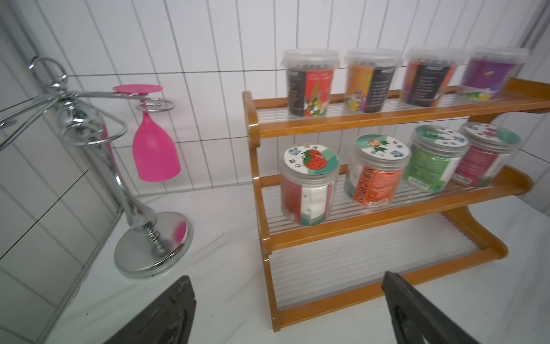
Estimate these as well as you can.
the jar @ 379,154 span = 105 mm
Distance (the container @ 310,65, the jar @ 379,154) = 144 mm
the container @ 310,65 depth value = 205 mm
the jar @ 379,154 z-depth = 264 mm
